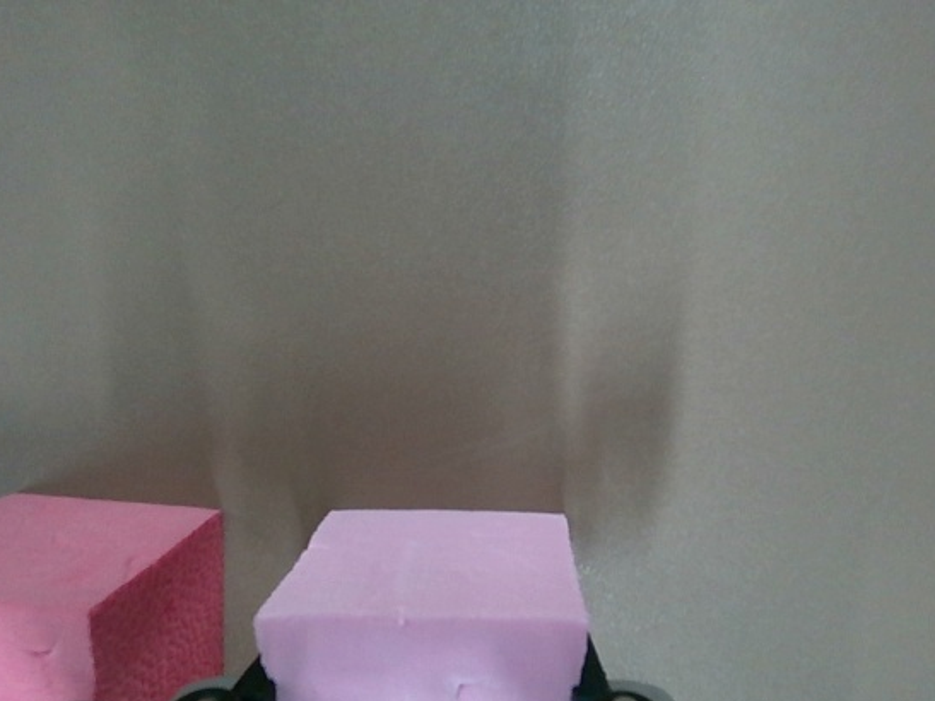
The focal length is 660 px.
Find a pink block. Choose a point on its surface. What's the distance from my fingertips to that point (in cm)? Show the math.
Where the fingertips would meet: pixel (435, 668), depth ≈ 16.4 cm
Pink block: pixel (421, 636), depth ≈ 11.8 cm
Forward = object depth - fingertip depth = 11.8 - 16.4 = -4.6 cm
Right of the fingertips ≈ 0.0 cm
Down from the fingertips ≈ -2.3 cm
Distance = √(forward² + right² + down²) = √((-4.6)² + 0.0² + (-2.3)²) = 5.1 cm
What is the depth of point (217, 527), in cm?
17.6
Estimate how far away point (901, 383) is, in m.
0.164
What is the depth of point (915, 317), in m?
0.161
